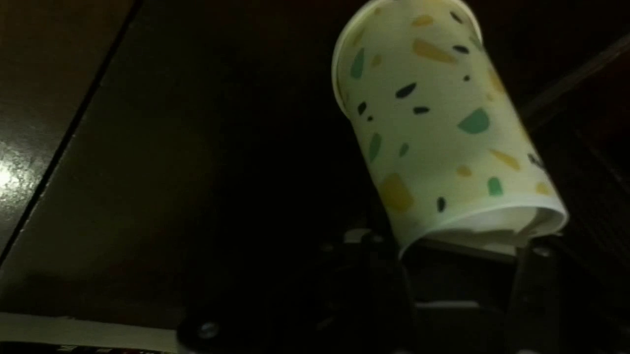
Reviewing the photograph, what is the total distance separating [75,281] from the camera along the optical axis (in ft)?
1.09

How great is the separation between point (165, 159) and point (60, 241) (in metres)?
0.13

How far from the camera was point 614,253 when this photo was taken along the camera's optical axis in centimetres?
20.4

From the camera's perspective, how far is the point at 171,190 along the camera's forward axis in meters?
0.26

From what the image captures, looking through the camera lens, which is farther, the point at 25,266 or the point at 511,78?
the point at 25,266

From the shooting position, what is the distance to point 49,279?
0.32 m

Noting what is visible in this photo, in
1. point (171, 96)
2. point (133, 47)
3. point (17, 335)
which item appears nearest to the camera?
point (133, 47)

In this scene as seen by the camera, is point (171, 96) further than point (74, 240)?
No

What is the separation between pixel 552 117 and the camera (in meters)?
0.26

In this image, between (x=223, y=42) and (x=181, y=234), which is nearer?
(x=223, y=42)

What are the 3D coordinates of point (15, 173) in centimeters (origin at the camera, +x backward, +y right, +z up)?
(-22.0, -18.4, 0.4)

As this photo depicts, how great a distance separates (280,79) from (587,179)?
19.9cm

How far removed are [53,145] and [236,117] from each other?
10.5cm

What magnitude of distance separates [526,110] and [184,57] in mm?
226

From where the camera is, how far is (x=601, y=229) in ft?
0.70

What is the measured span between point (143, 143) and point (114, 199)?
2.45 inches

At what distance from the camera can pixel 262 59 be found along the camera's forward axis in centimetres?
19.1

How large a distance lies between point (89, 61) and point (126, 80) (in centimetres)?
1.7

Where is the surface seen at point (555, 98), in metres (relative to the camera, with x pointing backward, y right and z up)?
(-0.248, 0.163, 0.056)

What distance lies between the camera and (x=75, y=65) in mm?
175

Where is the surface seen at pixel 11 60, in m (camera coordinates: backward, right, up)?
(-0.168, -0.142, 0.055)

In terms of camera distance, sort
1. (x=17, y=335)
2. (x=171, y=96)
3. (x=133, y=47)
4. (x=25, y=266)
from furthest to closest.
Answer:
(x=17, y=335), (x=25, y=266), (x=171, y=96), (x=133, y=47)

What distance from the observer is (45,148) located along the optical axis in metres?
0.21
